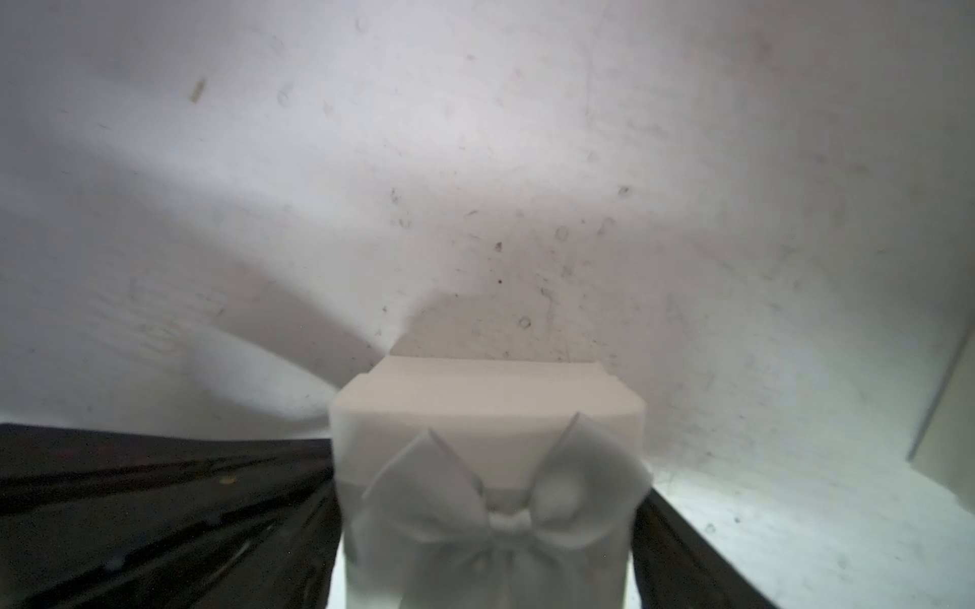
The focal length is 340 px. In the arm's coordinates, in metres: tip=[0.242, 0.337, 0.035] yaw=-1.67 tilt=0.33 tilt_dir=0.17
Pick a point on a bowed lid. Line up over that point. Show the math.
Bowed lid: at (501, 506)
Going straight down, the gripper lands at: (486, 495)
Gap right in the picture: about 0.005 m
Gap up in the picture: about 0.012 m, after correcting for the viewing angle (in raw pixels, the point is below the landing spot)
Picture right, in the arm's axes = (cos(yaw), sin(yaw)) = (cos(-1.67), sin(-1.67)) = (-0.099, -0.995)
Picture up, in the arm's axes = (-sin(yaw), cos(yaw)) = (0.995, -0.099)
Move = gap right * picture right + gap up * picture up = 0.005 * (-0.099, -0.995) + 0.012 * (0.995, -0.099) = (0.011, -0.006) m
Goal = tip + move = (0.242, 0.337) + (0.011, -0.006) = (0.253, 0.331) m
Length of the move = sqrt(0.011^2 + (-0.006)^2) = 0.013 m
Already lined up (within 0.02 m)? 0.013 < 0.02, so yes
